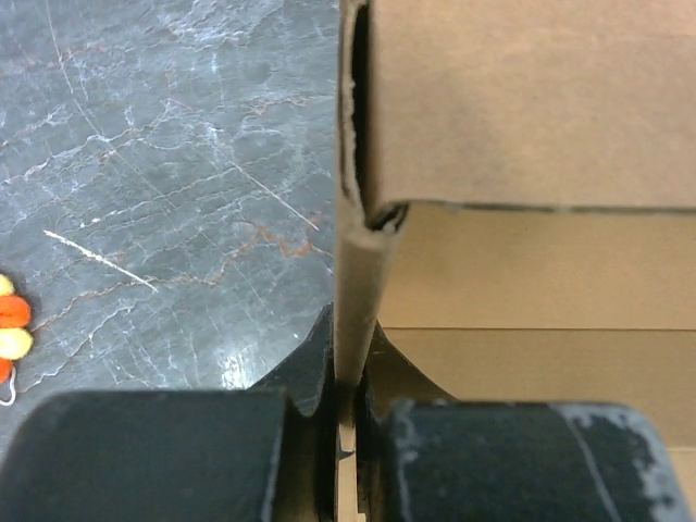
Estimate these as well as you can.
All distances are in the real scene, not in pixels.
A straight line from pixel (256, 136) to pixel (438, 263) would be 0.13 metres long.
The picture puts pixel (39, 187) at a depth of 0.22 metres.
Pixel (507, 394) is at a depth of 0.20 metres.
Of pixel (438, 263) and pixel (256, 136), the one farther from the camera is pixel (256, 136).
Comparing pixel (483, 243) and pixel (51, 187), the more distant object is pixel (51, 187).
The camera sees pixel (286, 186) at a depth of 0.23 metres.
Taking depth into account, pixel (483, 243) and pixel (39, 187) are 0.23 metres apart.
